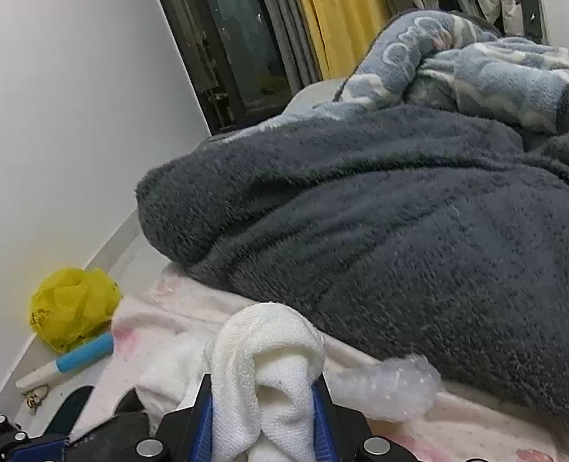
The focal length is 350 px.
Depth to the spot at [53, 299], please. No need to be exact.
98 cm
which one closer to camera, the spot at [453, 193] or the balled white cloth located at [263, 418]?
the balled white cloth located at [263, 418]
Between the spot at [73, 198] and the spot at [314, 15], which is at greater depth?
the spot at [314, 15]
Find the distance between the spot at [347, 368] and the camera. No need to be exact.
22 cm
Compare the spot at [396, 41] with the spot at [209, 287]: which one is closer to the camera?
the spot at [209, 287]
